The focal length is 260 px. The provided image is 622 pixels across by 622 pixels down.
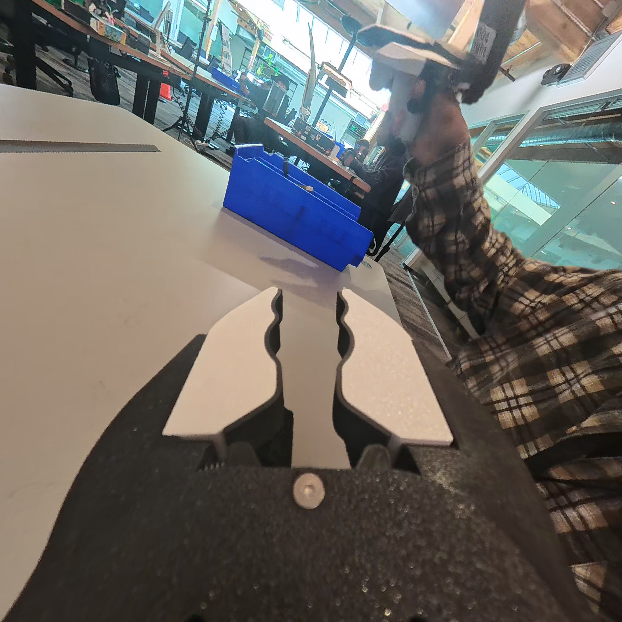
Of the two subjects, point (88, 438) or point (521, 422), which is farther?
point (521, 422)

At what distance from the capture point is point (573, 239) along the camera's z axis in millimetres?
2276

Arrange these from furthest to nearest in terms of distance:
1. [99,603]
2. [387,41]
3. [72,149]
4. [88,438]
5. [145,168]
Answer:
[145,168] > [72,149] > [387,41] > [88,438] > [99,603]

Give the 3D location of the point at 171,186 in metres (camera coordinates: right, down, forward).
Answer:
(-0.234, -0.209, 0.437)

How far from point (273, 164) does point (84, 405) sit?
0.614 meters

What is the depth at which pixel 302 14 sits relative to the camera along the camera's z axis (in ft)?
16.107

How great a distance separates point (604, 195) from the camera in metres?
2.230

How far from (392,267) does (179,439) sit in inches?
167.08

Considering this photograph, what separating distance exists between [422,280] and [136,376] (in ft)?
15.076

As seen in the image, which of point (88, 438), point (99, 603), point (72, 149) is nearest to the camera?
point (99, 603)

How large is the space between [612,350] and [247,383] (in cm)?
41.2

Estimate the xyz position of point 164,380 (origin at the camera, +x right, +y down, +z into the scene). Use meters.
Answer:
(-0.042, 0.020, 0.075)

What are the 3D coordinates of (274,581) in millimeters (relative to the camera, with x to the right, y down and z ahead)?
(-5, 41, 39)

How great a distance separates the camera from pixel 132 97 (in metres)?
3.504

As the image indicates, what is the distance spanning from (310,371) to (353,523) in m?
0.231

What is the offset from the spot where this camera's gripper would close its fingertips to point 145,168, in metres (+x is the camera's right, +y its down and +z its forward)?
(-0.276, -0.228, 0.292)

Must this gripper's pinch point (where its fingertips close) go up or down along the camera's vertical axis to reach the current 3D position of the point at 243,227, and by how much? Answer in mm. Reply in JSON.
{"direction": "up", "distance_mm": 137}

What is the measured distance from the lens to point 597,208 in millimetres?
2245

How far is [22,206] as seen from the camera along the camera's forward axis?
0.243m

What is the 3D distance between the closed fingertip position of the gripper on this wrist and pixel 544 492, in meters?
0.321

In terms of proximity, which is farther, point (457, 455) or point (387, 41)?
point (387, 41)

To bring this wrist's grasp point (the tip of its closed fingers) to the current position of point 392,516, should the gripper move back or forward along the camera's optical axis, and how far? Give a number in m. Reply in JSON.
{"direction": "back", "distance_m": 0.097}

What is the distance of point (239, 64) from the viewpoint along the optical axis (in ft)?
16.046

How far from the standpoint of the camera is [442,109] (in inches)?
12.67

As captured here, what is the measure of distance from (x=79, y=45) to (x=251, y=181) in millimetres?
2208

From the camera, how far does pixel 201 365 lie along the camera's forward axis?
0.264 ft

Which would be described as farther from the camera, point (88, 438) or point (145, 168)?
point (145, 168)
